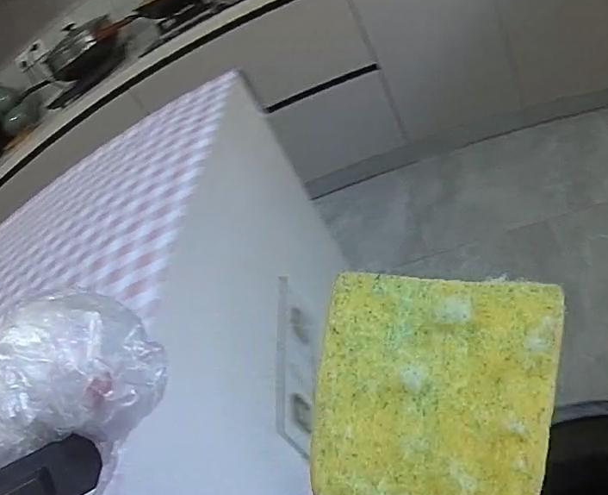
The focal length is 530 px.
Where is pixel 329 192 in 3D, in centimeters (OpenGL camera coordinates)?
(9.2, 21.1, -203.6)

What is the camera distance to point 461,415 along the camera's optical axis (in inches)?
4.28

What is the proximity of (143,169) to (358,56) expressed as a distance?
1337 mm

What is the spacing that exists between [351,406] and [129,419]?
0.07m

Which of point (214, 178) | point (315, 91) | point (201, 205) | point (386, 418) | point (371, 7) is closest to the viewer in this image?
point (386, 418)

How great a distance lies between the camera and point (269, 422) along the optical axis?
0.38 metres

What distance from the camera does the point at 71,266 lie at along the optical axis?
433 mm

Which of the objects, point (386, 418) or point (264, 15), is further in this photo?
point (264, 15)

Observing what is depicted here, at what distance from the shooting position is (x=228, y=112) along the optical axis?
543mm

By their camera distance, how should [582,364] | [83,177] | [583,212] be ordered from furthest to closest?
[583,212]
[582,364]
[83,177]

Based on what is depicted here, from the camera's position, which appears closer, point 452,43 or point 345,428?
point 345,428

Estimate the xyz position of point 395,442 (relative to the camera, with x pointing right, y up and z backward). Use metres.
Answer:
(0.020, -0.043, -0.109)

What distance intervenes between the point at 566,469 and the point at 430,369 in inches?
12.92

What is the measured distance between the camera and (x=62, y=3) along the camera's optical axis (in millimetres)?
2013

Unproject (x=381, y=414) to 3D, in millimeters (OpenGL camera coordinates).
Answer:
(17, -38, -115)

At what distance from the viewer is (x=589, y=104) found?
68.14 inches

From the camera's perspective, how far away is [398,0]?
155.3cm

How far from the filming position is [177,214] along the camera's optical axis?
0.39 metres

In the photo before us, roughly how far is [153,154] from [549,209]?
1.27 metres

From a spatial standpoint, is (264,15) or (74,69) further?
(74,69)

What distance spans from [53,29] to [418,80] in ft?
5.35

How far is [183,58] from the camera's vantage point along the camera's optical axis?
1674 millimetres

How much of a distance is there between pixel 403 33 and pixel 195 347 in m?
1.55
